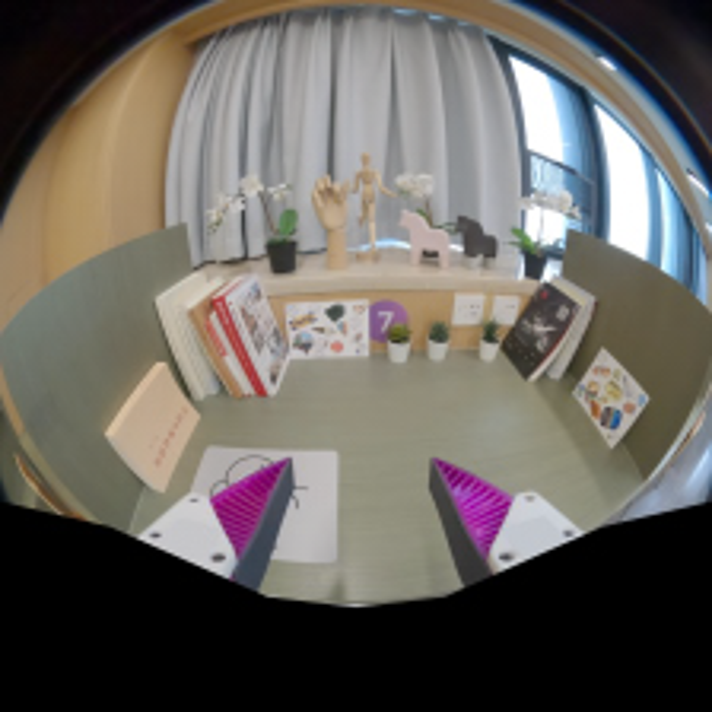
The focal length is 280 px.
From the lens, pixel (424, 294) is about 67.2cm away.
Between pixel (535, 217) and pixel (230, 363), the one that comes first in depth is pixel (230, 363).
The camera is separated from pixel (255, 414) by 54.7cm.
